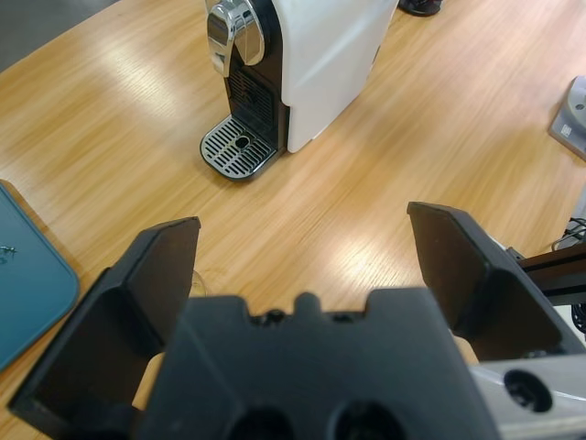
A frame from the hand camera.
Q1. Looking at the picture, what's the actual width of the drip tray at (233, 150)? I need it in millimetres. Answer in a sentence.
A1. From the image, the width of the drip tray at (233, 150) is estimated at 83 mm.

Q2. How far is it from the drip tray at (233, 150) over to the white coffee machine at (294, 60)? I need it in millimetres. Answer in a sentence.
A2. The distance from the drip tray at (233, 150) to the white coffee machine at (294, 60) is 148 mm.

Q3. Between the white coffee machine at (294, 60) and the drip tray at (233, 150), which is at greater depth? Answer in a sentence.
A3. Comparing how far the white coffee machine at (294, 60) and the drip tray at (233, 150) are from the camera, the farther is the drip tray.

